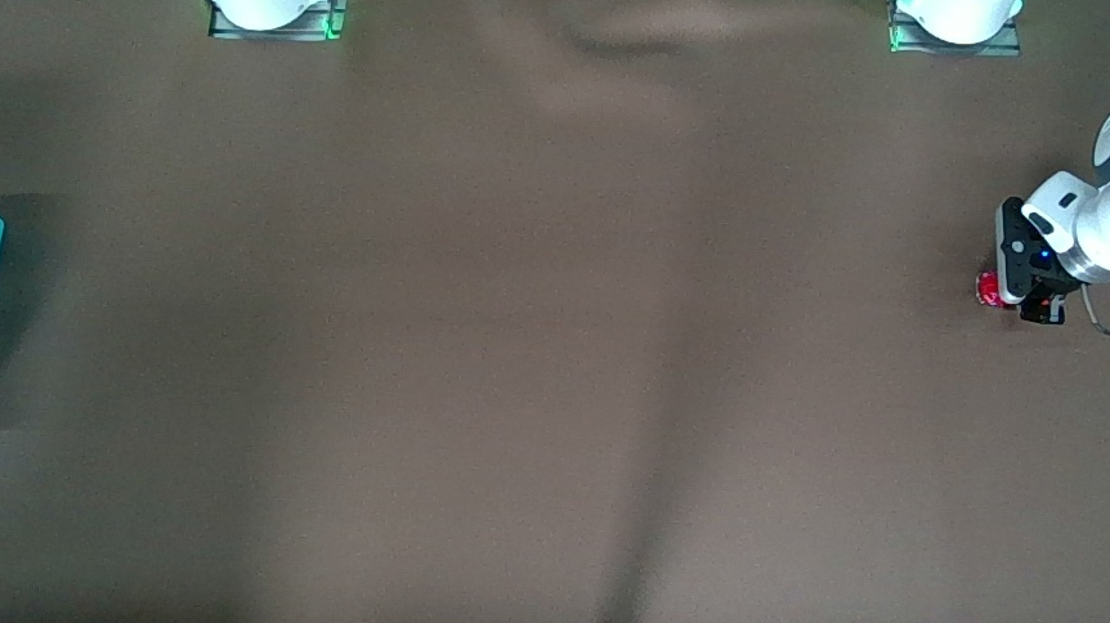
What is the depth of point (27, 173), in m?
1.186
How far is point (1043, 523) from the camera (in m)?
1.028
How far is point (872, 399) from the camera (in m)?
1.073
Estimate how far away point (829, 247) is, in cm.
114.0
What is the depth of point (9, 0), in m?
1.275
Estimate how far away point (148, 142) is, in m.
1.195
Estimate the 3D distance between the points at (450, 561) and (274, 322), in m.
0.393
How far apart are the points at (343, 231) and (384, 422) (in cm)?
27.9
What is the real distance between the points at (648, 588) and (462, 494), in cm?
25.3
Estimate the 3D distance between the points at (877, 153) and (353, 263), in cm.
74.3
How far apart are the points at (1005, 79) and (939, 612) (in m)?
0.762
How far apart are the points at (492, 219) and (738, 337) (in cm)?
37.2
